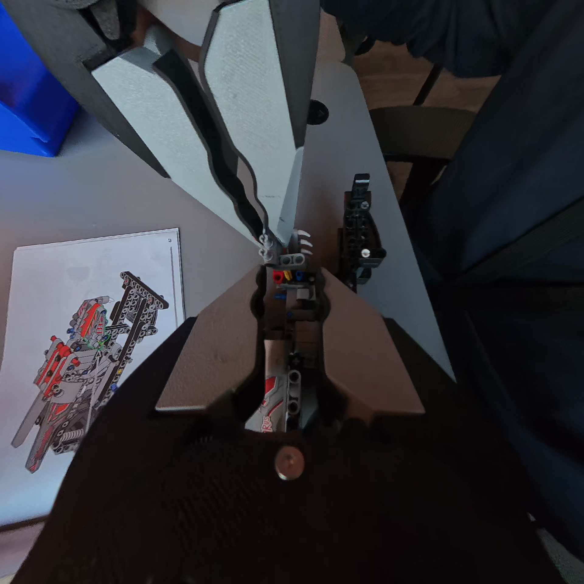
does the open instruction booklet at pixel x=95, y=316 sit further than 4 in away from the lens
True or false?
true
Depth of the blue bin at pixel x=25, y=95 from the viewer in inches?
approximately 7.0 in
Estimate depth: the black lego subassembly at pixel x=360, y=234. (Unit: inches)
approximately 6.0 in
